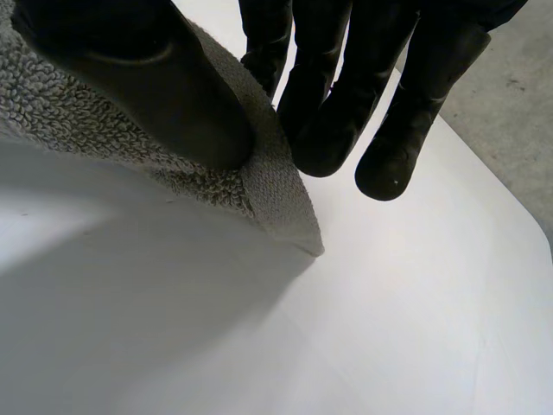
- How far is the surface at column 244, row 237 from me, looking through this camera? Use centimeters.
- 19.2 cm.
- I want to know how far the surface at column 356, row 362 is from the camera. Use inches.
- 7.3 in.
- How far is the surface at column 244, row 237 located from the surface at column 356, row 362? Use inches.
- 3.7 in.
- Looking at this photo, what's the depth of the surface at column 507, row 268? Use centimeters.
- 37.8 cm.
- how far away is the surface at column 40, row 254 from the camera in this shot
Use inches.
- 5.2 in.
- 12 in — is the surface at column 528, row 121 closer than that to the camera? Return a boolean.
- False
